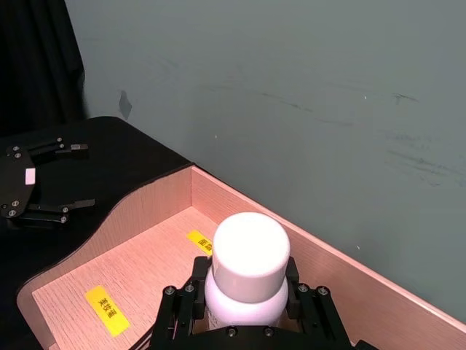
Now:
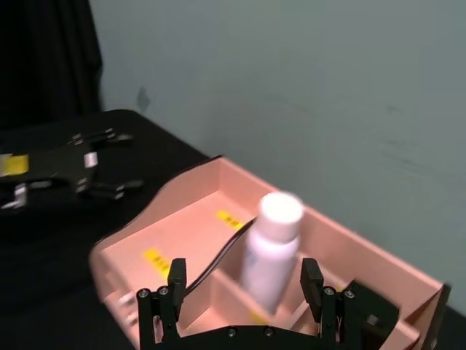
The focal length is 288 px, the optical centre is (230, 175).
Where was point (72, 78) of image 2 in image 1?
[51, 85]
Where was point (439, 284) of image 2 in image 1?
out of view
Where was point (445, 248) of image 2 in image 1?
out of view
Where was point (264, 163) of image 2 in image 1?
[253, 169]
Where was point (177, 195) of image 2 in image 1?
[135, 215]
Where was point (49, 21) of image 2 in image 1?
[22, 25]
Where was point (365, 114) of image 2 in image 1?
[366, 107]
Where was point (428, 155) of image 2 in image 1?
[448, 153]
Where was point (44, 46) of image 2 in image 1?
[18, 52]
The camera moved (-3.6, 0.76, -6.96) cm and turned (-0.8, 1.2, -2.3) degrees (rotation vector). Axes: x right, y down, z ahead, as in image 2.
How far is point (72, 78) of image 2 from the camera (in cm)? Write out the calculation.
Same point in image 1: (51, 85)
Lens distortion: small
With the camera's turn undone = (51, 85) rotated by (0.8, -1.2, 2.3) degrees = (46, 72)
Shift in x = 46 - 72 = -26 px
Pixels from centre = 46 - 230 = -184 px
Depth = (focal length · move right - pixels from centre · move ahead) / shift = (288 · (-3.6) - (-184) · (-6.96)) / (-26) = (-1036.8 - 1280.64) / (-26) = -2317.44 / (-26) = 89.1 cm
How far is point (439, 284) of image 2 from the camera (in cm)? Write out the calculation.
Same point in image 1: out of view, so can't triangulate
Depth ≈ 24.1 cm
